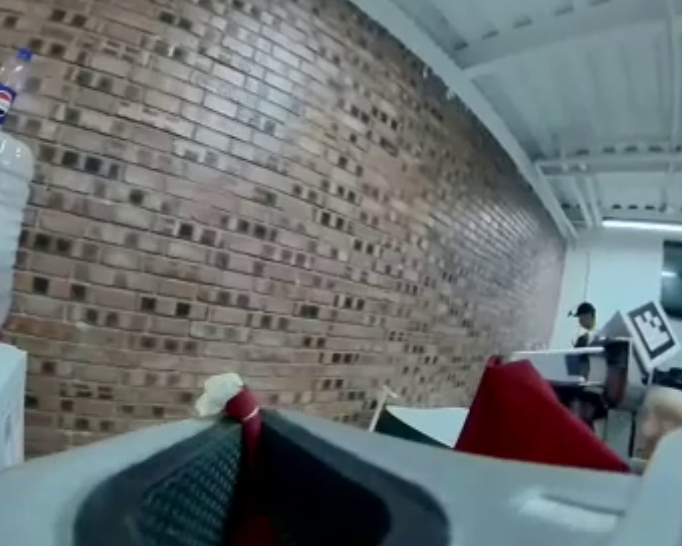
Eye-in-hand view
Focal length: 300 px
Input: Farther one, the spot at pixel <109, 165> or the spot at pixel <319, 257>?
[A] the spot at pixel <319, 257>
[B] the spot at pixel <109, 165>
Output: [A]
Input: Farther one, the spot at pixel <139, 167> or the spot at pixel <436, 342>?
[A] the spot at pixel <139, 167>
[B] the spot at pixel <436, 342>
Output: [B]
Input: Give the depth of the spot at pixel <189, 211> relative to the camera.
[A] 40 centimeters
[B] 28 centimeters
[C] 57 centimeters
[D] 82 centimeters
Output: [D]
Input: how far between the spot at pixel <319, 257> and the spot at pixel <189, 211>
[A] 53 centimeters
[B] 82 centimeters
Output: [A]
Input: Need depth of the spot at pixel <243, 167> from the camera.
[A] 59 centimeters
[B] 142 centimeters
[C] 92 centimeters
[D] 38 centimeters
Output: [C]
Input: Along the viewing direction, how far away is the spot at pixel <259, 93>?
[A] 26 centimeters
[B] 93 centimeters
[C] 173 centimeters
[D] 50 centimeters
Output: [B]
Input: What is the distance between the spot at pixel <436, 342> and the spot at pixel <139, 167>, measured point to point?
[A] 284 centimeters
[B] 175 centimeters
Output: [B]
